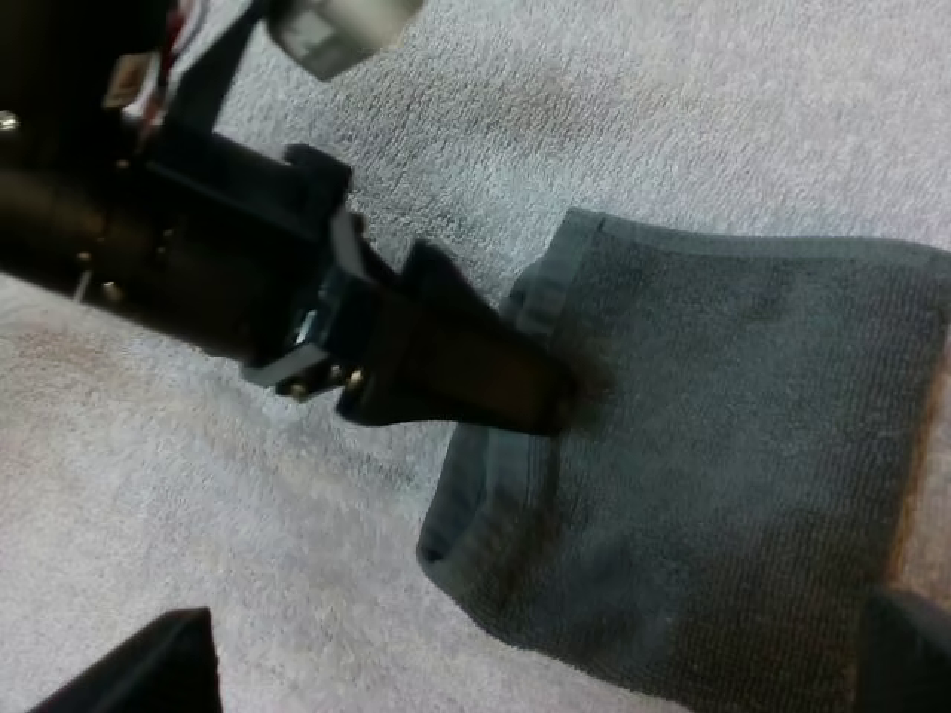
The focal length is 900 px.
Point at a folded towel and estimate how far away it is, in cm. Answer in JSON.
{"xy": [743, 447], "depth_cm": 29.9}
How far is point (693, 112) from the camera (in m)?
0.339
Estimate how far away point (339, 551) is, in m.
0.359
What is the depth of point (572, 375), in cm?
31.8
